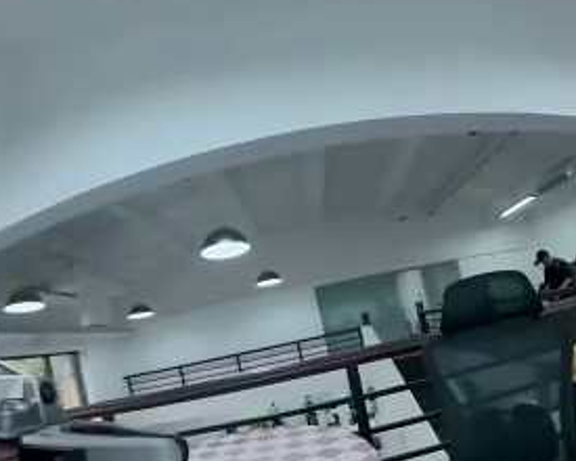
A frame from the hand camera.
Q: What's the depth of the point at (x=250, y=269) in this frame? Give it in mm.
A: ~7253 millimetres
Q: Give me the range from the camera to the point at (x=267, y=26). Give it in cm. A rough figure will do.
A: ~202 centimetres
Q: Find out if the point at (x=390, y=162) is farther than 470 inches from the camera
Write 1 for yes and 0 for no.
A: 0
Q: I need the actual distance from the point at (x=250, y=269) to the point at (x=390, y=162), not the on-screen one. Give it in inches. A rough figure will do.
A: ~152 inches
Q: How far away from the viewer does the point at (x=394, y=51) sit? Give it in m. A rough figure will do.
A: ~1.87 metres
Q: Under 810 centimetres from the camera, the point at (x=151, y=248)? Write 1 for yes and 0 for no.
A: 1
